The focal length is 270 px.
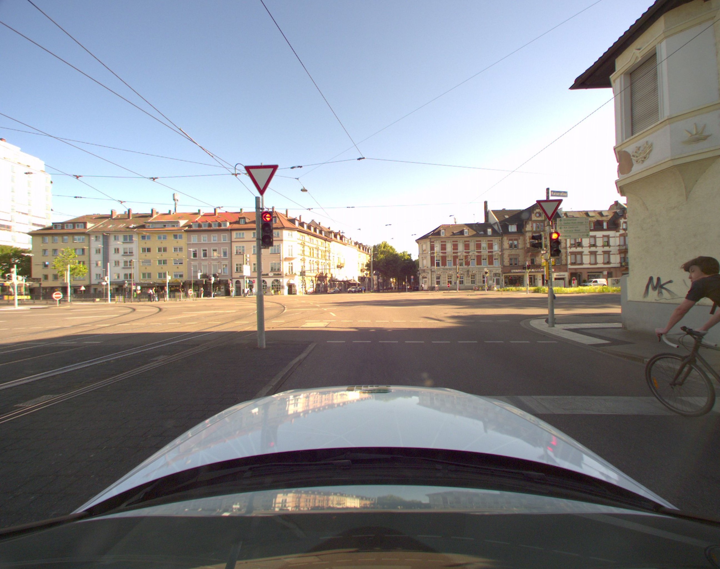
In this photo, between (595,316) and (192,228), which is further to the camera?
(192,228)

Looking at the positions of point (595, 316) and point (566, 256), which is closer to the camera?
point (595, 316)

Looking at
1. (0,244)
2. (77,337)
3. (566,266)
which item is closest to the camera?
(77,337)

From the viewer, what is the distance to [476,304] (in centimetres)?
1768

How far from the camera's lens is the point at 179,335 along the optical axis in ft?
26.9

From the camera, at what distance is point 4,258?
213 feet

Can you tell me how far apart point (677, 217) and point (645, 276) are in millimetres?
1539

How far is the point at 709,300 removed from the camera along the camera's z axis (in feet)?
8.89

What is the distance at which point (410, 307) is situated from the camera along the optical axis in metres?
16.2

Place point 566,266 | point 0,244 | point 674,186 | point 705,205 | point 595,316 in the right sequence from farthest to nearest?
point 0,244 > point 566,266 > point 595,316 > point 674,186 > point 705,205

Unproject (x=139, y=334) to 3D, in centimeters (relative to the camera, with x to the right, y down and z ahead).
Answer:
(-711, 161, 848)

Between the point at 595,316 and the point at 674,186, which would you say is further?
the point at 595,316

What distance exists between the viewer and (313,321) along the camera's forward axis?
10.6 meters

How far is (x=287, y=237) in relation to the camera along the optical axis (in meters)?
58.5

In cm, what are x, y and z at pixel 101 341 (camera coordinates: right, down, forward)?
(-729, 160, 746)

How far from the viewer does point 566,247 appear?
5696 centimetres

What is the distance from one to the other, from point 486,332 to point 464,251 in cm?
5273

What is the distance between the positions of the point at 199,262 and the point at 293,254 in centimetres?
2030

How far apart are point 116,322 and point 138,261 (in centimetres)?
6073

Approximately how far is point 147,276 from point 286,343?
6946 cm

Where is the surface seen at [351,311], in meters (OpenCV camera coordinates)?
(-0.72, 1.51, 14.48)

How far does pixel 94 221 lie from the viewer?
6286cm

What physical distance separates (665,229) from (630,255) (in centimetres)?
104
